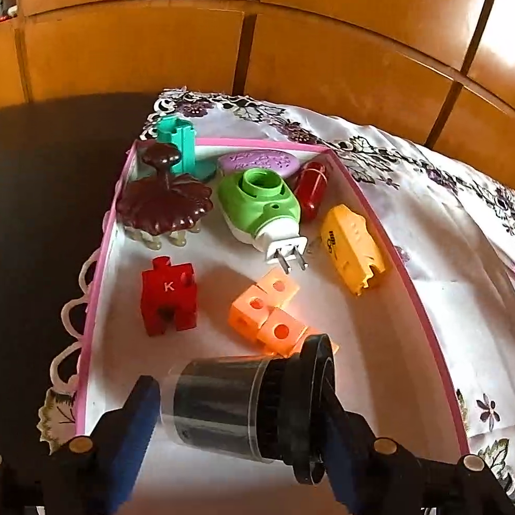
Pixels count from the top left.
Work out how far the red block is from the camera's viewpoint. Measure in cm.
17.9 cm

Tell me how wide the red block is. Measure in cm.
3.1 cm

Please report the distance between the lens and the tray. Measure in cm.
12.7 cm

